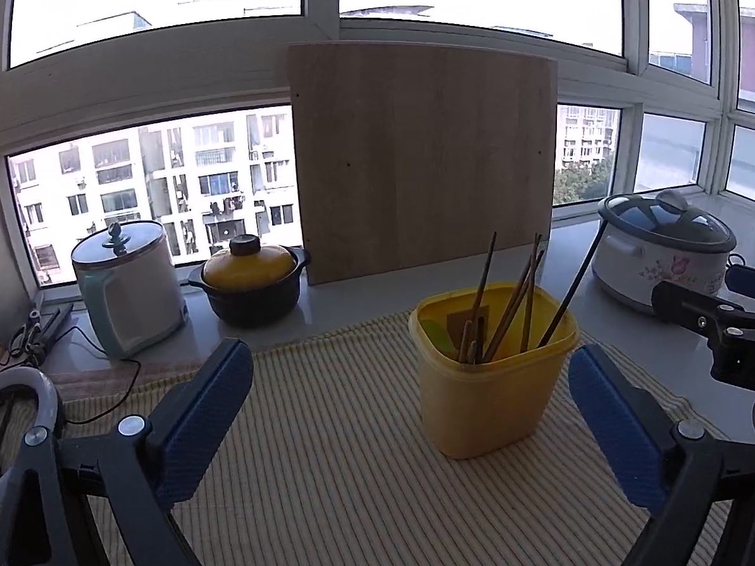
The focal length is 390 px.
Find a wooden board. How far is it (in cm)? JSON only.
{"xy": [424, 147], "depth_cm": 69.0}
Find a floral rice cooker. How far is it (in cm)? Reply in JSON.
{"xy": [657, 238], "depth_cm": 50.4}
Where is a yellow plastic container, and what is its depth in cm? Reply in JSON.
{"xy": [481, 408], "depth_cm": 30.3}
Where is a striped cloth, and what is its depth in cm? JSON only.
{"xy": [326, 516], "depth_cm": 27.7}
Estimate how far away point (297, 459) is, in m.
0.335
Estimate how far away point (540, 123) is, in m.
0.775
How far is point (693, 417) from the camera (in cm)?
34.5
